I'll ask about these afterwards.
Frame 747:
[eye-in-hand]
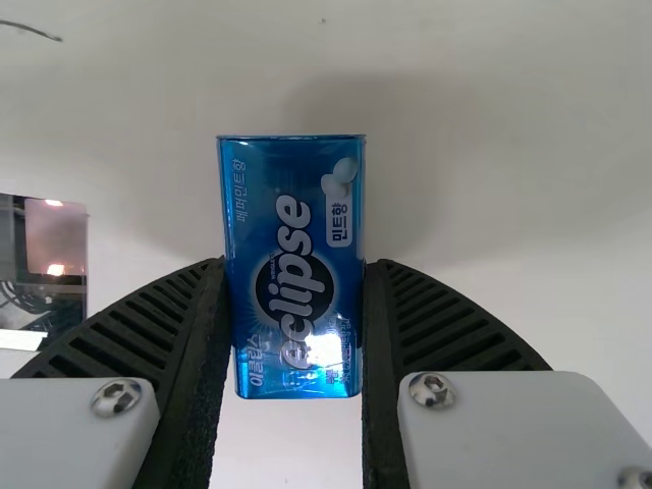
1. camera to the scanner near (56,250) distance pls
0.143 m
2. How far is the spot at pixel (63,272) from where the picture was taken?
0.144 m
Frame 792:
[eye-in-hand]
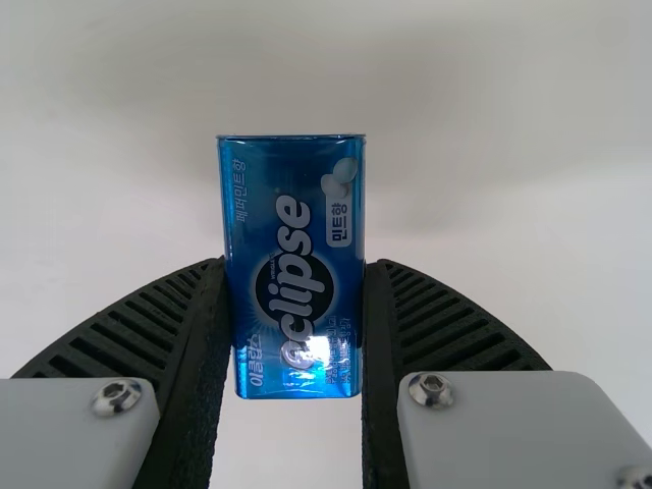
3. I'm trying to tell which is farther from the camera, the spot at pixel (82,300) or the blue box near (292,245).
the spot at pixel (82,300)
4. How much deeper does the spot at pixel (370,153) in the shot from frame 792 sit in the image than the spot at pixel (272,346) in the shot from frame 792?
0.068 m
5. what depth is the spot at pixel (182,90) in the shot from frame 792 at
0.177 m
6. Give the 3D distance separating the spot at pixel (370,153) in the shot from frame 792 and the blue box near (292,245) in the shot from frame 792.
0.090 m
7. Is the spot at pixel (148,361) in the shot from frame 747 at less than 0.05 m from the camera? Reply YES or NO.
NO
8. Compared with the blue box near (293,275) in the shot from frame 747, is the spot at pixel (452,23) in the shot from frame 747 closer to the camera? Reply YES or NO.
NO
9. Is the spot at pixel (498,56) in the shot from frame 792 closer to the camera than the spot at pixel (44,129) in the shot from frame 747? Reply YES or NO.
NO
